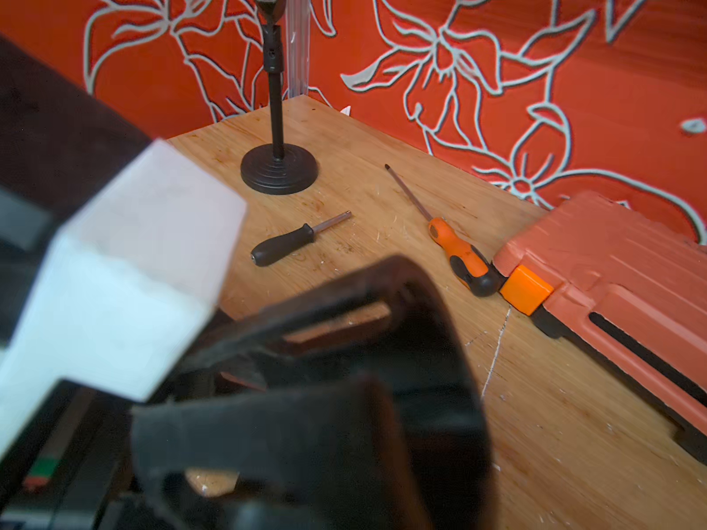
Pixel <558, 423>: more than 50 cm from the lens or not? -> no
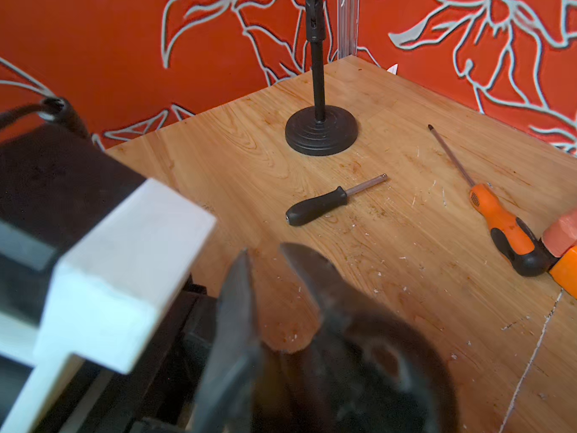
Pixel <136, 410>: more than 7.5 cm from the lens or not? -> yes
